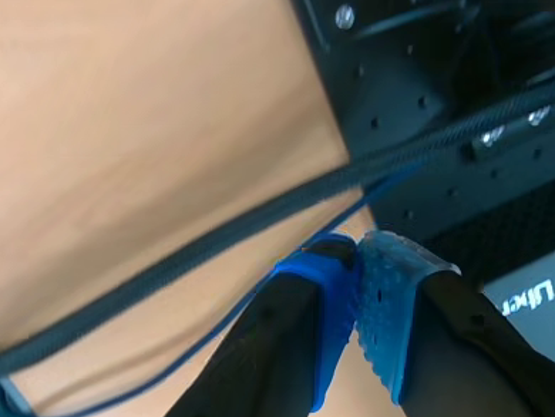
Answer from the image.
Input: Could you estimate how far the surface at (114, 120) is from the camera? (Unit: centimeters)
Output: 30.7 cm
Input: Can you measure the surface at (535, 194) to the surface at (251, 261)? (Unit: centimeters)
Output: 18.3 cm
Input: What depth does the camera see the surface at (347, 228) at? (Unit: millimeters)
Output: 345 mm
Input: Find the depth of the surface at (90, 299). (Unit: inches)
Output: 13.1 in
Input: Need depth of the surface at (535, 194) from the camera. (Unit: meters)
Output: 0.344 m
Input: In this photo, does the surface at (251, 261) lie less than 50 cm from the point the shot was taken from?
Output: yep
